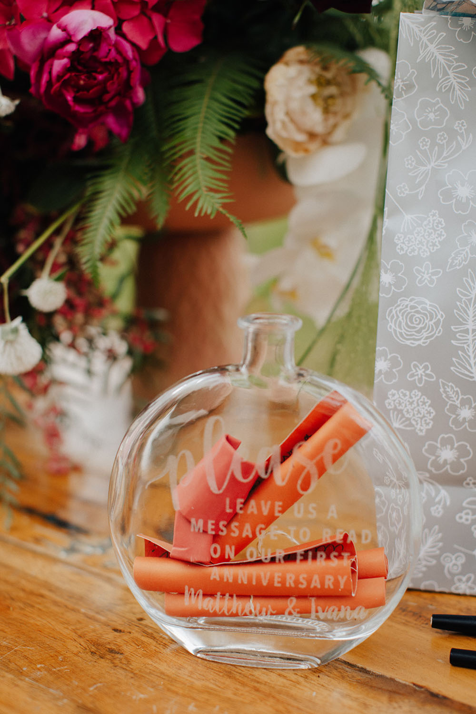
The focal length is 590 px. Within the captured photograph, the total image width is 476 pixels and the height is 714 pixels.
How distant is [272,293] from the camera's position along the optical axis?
0.60 metres

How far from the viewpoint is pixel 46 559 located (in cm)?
44

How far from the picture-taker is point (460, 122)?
0.37 meters

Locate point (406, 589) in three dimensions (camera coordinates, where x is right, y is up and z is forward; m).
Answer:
(0.11, -0.15, 0.37)

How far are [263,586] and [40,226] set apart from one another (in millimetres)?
399

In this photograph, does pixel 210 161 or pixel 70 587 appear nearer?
pixel 70 587

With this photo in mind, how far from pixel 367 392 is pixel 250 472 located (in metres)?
0.21

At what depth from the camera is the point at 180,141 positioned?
1.48 ft

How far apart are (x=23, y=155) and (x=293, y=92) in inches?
10.3

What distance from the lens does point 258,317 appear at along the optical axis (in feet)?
1.09

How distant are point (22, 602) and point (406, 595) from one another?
256 millimetres

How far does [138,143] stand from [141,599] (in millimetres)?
348

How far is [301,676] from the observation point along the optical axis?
32 cm

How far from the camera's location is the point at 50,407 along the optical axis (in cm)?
62

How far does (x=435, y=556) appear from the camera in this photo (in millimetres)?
397

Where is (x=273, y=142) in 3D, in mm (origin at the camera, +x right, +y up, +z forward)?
(32, 194, 528)

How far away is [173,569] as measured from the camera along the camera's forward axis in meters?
0.32

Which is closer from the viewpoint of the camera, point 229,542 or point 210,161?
point 229,542

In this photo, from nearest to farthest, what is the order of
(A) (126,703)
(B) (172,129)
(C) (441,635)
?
(A) (126,703)
(C) (441,635)
(B) (172,129)

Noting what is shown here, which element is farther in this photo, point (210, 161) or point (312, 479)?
point (210, 161)

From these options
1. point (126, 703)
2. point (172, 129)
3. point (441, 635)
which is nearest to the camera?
point (126, 703)

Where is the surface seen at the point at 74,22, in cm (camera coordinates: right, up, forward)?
(-10, 21, 37)

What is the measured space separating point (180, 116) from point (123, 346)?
0.27 m
